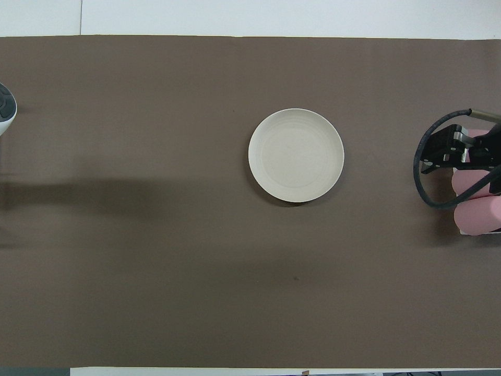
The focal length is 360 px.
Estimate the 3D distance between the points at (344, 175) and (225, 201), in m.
0.295
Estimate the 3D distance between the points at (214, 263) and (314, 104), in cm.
45.9
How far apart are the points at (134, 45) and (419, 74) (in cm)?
71.3
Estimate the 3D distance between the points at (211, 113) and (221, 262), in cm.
36.4
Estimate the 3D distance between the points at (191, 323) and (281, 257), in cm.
25.8
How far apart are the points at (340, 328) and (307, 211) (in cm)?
27.8
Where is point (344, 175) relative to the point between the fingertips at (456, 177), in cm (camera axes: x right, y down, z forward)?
-2.8, -1.7, 38.1
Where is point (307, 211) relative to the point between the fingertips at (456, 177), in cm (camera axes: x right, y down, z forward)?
-12.1, 6.9, 36.9
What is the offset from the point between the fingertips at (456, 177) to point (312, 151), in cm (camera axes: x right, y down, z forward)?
-10.6, -7.4, 38.1
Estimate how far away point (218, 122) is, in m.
0.878
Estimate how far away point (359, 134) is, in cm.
87.7
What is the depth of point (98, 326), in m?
0.819
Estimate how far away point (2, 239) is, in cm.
84.3
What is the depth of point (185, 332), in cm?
81.7
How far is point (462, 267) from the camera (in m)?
0.841
